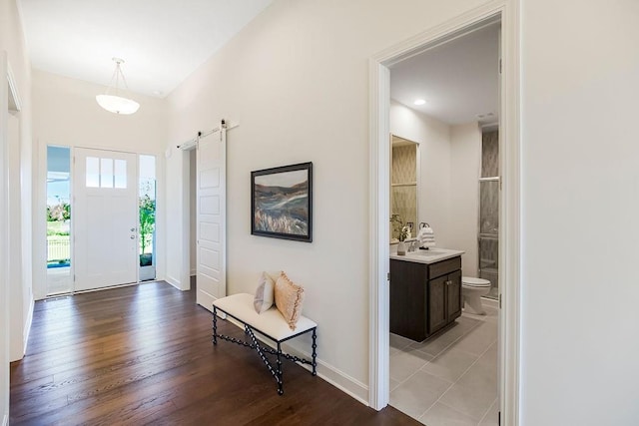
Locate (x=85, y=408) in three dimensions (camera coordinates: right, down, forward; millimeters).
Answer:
(-1562, 1306, 2105)

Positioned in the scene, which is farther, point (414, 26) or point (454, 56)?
point (454, 56)

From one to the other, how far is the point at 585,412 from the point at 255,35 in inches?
151

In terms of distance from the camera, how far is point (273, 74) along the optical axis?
3064 mm

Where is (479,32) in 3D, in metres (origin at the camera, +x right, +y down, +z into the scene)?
(0.88, -0.99, 1.73)

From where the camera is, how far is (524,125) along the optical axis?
1.48m

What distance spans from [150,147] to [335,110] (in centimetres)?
447

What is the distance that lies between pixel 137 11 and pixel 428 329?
4.34m

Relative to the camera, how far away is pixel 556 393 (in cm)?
143

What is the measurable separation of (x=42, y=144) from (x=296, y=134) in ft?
14.0

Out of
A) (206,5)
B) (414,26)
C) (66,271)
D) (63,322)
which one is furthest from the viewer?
(66,271)

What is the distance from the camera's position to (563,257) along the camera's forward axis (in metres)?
1.40

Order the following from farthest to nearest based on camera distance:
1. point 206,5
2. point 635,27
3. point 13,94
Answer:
point 206,5, point 13,94, point 635,27

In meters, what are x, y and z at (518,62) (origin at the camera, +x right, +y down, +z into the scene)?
(0.94, -0.71, 1.49)

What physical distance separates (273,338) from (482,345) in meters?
2.14

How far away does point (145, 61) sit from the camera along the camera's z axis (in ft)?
14.1

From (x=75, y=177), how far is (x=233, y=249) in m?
3.21

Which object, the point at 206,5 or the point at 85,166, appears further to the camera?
the point at 85,166

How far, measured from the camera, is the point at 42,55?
13.6 feet

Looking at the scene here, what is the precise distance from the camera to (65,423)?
1.96 metres

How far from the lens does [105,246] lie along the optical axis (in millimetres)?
5215

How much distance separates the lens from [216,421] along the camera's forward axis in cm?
199

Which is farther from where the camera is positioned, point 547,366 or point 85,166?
point 85,166
